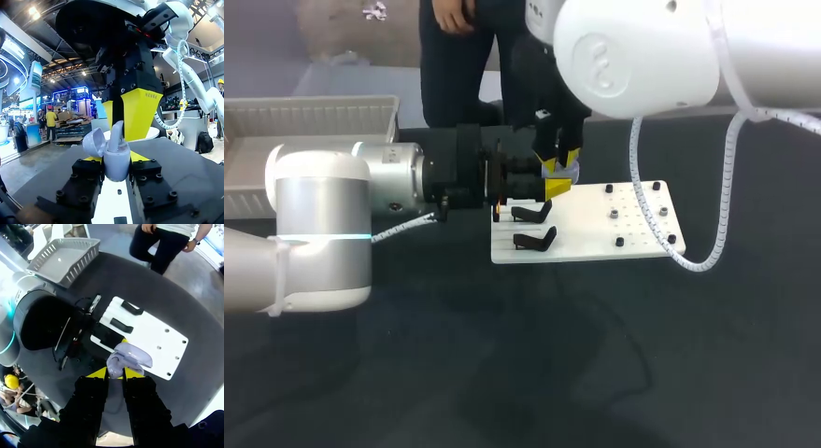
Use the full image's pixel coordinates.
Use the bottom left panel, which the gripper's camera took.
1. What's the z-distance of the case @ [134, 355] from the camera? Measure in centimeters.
around 10.3 cm
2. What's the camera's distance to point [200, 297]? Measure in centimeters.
around 91.4 cm
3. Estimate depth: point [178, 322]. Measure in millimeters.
around 275 mm
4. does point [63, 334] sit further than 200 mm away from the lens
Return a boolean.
false
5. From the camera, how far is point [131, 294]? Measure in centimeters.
around 29.3 cm
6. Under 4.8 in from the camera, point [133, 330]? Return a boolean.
false
